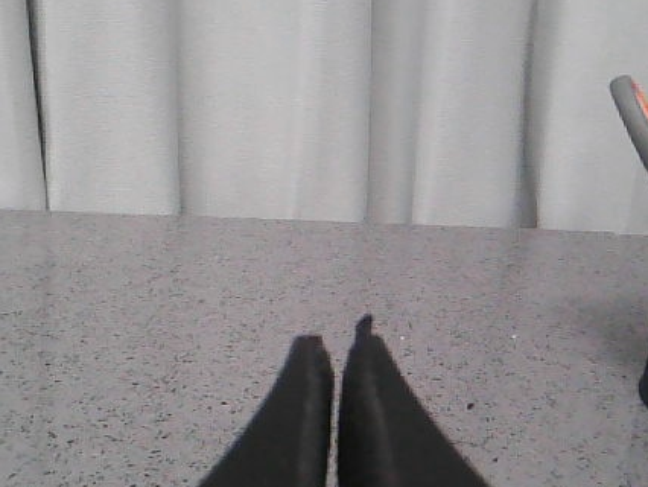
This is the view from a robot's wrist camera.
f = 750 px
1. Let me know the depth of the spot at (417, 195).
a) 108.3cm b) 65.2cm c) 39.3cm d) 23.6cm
b
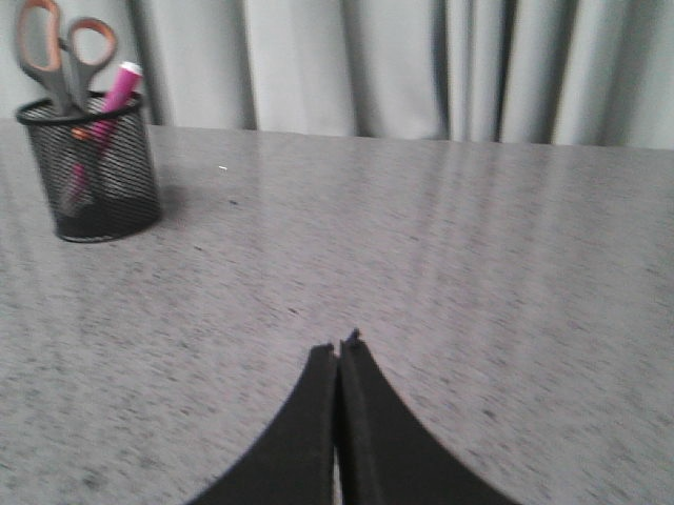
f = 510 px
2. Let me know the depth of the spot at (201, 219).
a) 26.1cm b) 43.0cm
b
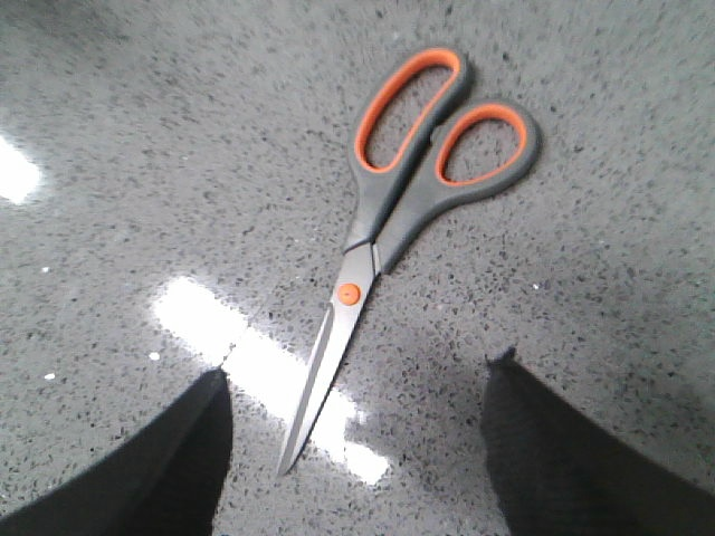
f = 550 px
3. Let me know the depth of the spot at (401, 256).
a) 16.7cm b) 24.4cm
b
